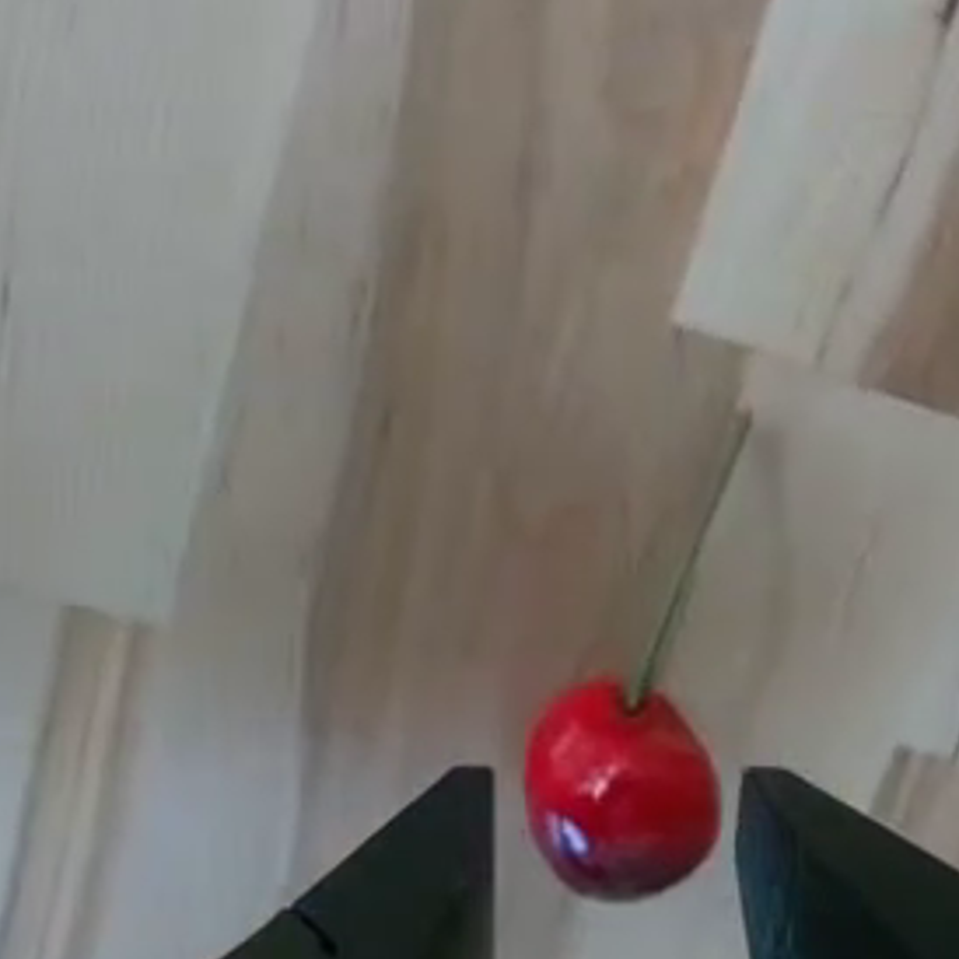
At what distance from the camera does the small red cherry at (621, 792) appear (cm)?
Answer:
11.3
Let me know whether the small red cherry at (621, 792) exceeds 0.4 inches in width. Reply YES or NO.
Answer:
YES
